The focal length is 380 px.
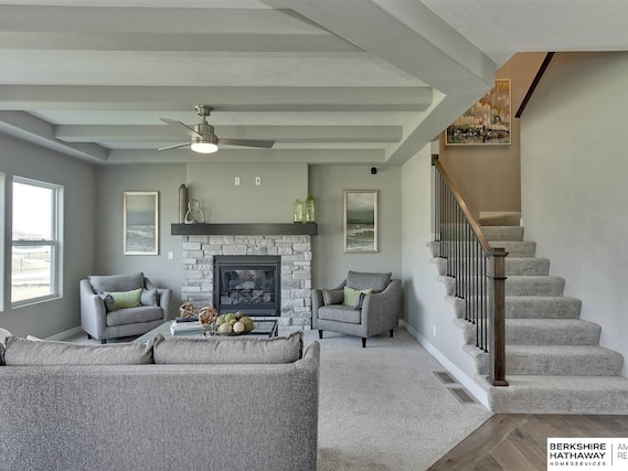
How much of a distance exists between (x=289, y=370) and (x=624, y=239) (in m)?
3.04

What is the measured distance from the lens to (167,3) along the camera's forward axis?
2.09 meters

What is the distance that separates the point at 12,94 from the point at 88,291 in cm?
259

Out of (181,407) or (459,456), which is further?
(459,456)

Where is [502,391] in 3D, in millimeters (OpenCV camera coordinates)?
(1470, 1212, 2901)

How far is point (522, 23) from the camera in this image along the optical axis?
84.9 inches

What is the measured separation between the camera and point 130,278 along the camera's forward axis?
17.9ft

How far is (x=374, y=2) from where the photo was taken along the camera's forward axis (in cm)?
181

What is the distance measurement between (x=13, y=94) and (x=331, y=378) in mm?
3854

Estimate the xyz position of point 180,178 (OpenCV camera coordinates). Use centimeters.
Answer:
(-213, -92, 606)

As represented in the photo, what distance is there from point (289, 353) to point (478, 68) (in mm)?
2219

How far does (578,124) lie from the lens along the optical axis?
12.1 ft

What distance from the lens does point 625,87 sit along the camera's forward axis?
10.1 feet

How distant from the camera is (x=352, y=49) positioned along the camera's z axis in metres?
2.37

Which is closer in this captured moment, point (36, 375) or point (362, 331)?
point (36, 375)

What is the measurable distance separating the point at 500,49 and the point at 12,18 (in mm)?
2943

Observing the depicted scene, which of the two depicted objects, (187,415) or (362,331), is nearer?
(187,415)

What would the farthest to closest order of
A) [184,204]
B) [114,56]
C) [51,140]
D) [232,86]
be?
[184,204] > [51,140] > [232,86] > [114,56]

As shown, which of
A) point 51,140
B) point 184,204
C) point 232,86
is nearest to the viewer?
point 232,86

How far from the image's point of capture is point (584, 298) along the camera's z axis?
3.60 meters

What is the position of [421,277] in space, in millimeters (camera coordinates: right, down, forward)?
(1441, 565, 5031)

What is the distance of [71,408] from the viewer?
1.81 meters

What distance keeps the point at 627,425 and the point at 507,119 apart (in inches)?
167
